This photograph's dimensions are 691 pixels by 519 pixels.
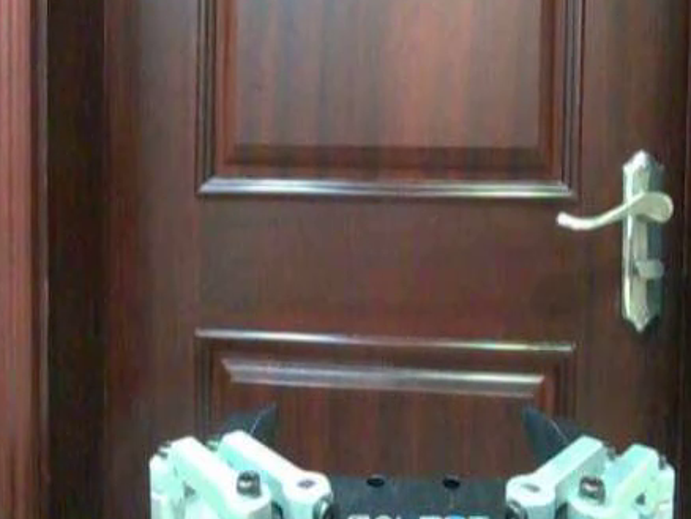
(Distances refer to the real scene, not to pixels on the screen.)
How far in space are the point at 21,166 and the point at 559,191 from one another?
554 mm

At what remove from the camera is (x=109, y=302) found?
24.19 inches

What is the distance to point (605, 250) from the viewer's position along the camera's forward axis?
542 mm

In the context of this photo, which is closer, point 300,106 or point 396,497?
point 396,497

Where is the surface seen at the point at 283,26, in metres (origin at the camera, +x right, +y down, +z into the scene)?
(-0.071, -0.203, 0.593)

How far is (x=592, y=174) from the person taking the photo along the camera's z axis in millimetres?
544

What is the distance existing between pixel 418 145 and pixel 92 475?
1.528ft

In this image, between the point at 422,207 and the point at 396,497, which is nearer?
the point at 396,497

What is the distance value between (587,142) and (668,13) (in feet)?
0.432

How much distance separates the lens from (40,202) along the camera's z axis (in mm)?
525

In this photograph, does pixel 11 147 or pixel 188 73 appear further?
pixel 188 73

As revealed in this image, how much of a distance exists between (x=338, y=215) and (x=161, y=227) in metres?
0.211

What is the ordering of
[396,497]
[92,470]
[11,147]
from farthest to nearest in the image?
[92,470]
[11,147]
[396,497]

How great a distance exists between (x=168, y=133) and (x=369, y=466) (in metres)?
0.377

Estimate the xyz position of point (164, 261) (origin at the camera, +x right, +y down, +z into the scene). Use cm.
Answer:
(-21.2, 0.1, 61.6)

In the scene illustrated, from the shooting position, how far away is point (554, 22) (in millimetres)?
543

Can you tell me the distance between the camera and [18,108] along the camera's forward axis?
51.6cm

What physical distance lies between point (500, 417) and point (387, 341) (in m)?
0.143

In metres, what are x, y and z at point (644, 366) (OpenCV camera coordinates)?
(0.330, 0.089, 0.542)

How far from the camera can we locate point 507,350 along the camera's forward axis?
56.5cm

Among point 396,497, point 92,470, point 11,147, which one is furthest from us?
point 92,470

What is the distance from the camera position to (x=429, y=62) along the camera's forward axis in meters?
0.568

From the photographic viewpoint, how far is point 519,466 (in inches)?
22.39
